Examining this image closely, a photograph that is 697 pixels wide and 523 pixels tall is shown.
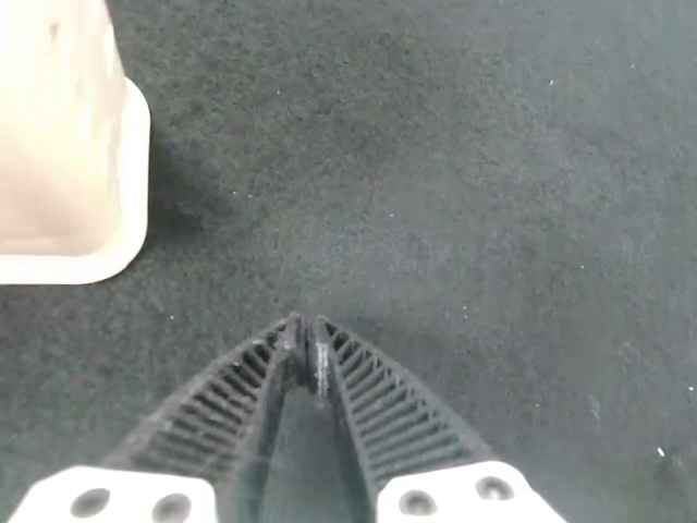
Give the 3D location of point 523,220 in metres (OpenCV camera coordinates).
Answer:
(0.069, -0.018, 0.210)

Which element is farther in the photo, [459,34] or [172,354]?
[459,34]

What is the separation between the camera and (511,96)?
22.6 centimetres

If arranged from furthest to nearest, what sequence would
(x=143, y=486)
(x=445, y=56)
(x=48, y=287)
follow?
1. (x=445, y=56)
2. (x=48, y=287)
3. (x=143, y=486)

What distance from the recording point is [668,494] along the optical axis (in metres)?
0.19

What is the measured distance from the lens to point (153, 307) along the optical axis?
160 millimetres

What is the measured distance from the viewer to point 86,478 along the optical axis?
7.5cm

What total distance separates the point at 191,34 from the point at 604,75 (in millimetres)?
195

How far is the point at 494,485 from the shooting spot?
0.262ft

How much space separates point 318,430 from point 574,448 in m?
0.10

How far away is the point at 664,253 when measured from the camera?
22.6cm

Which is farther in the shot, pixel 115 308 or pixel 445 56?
pixel 445 56

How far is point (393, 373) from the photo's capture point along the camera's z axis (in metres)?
0.11

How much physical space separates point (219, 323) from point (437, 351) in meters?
0.08

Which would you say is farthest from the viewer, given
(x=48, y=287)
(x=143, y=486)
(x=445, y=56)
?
(x=445, y=56)

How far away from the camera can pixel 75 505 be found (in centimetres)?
7.1

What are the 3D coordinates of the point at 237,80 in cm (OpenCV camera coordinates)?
(-4.8, -7.0, 19.1)

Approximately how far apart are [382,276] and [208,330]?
65 mm

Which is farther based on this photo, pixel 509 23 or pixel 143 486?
pixel 509 23

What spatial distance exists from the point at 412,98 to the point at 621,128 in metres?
0.11

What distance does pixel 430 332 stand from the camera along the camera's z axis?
18.4 centimetres

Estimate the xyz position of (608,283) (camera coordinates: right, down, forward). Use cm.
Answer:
(10.7, 0.9, 21.3)

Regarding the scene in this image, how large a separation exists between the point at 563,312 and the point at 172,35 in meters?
0.19
